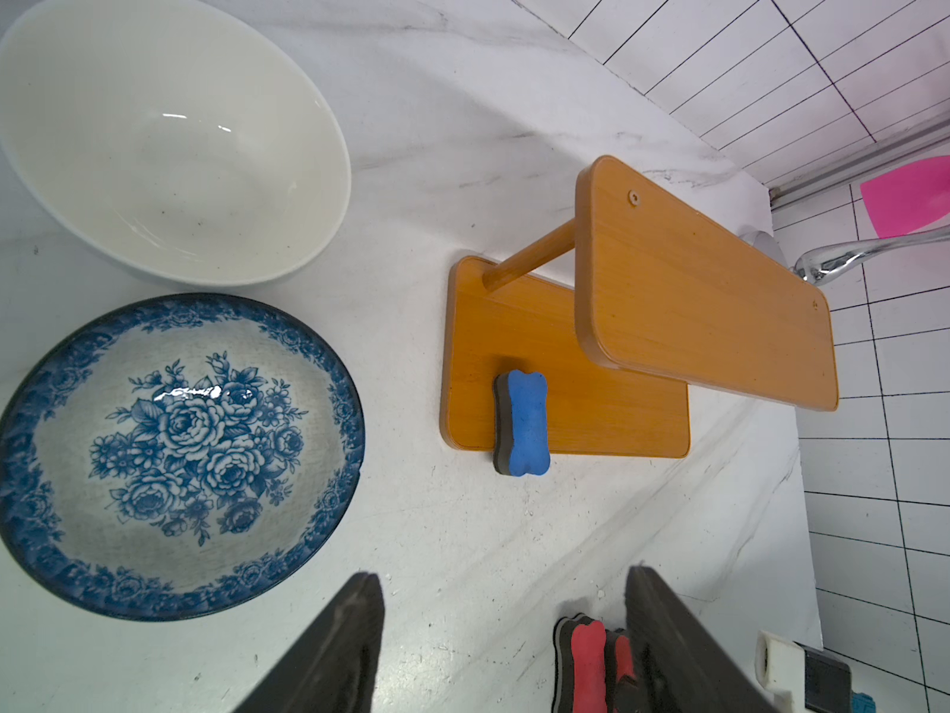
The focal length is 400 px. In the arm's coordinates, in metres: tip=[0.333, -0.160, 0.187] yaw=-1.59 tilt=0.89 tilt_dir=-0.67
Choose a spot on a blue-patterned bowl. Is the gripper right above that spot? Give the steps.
Blue-patterned bowl: pixel (178, 447)
Where the gripper would land: (344, 516)
Gap right in the picture ≈ -0.067 m
Gap up in the picture ≈ 0.031 m
Picture right, in the arm's axes = (cos(yaw), sin(yaw)) = (cos(-1.59), sin(-1.59)) = (-0.019, -1.000)
Picture up, in the arm's axes = (-sin(yaw), cos(yaw)) = (1.000, -0.019)
Move = gap right · picture right + gap up · picture up = -0.067 · (-0.019, -1.000) + 0.031 · (1.000, -0.019) = (0.032, 0.066) m
Goal = tip + move = (0.333, -0.160) + (0.032, 0.066) = (0.365, -0.094) m
Distance to move = √(0.032² + 0.066²) = 0.073 m
Lined up (within 0.02 m)? 0.073 ≥ 0.02, so no
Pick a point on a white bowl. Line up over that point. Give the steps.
White bowl: pixel (170, 135)
Where the gripper would land: (344, 516)
Gap right in the picture ≈ -0.087 m
Gap up in the picture ≈ 0.180 m
Picture right, in the arm's axes = (cos(yaw), sin(yaw)) = (cos(-1.59), sin(-1.59)) = (-0.019, -1.000)
Picture up, in the arm's axes = (-sin(yaw), cos(yaw)) = (1.000, -0.019)
Move = gap right · picture right + gap up · picture up = -0.087 · (-0.019, -1.000) + 0.180 · (1.000, -0.019) = (0.182, 0.084) m
Goal = tip + move = (0.333, -0.160) + (0.182, 0.084) = (0.515, -0.076) m
Distance to move = √(0.182² + 0.084²) = 0.200 m
Lined up before moving (within 0.02 m)? 0.200 ≥ 0.02, so no
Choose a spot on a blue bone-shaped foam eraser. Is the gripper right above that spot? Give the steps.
Blue bone-shaped foam eraser: pixel (522, 390)
Where the gripper would land: (344, 516)
Gap right in the picture ≈ 0.126 m
Gap up in the picture ≈ 0.066 m
Picture right, in the arm's axes = (cos(yaw), sin(yaw)) = (cos(-1.59), sin(-1.59)) = (-0.019, -1.000)
Picture up, in the arm's axes = (-sin(yaw), cos(yaw)) = (1.000, -0.019)
Move = gap right · picture right + gap up · picture up = 0.126 · (-0.019, -1.000) + 0.066 · (1.000, -0.019) = (0.064, -0.127) m
Goal = tip + move = (0.333, -0.160) + (0.064, -0.127) = (0.397, -0.287) m
Distance to move = √(0.064² + (-0.127)²) = 0.142 m
Lined up (within 0.02 m)? 0.142 ≥ 0.02, so no
